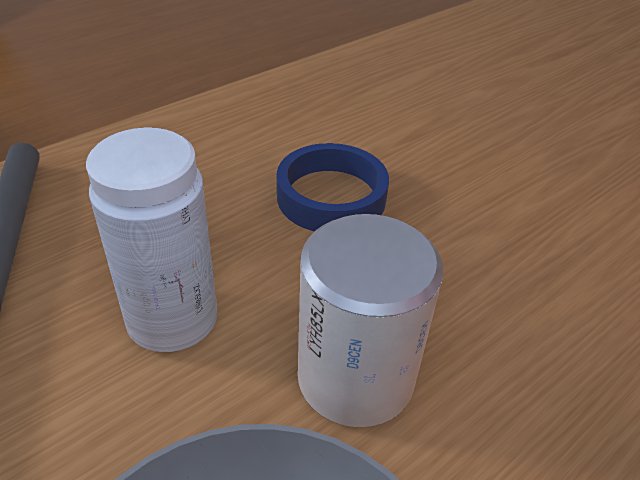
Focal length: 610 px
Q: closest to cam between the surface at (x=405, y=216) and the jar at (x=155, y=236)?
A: The jar at (x=155, y=236)
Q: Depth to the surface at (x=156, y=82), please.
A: 2.333 m
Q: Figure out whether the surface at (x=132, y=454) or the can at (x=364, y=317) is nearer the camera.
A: The can at (x=364, y=317)
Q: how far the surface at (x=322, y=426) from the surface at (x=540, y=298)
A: 0.193 m
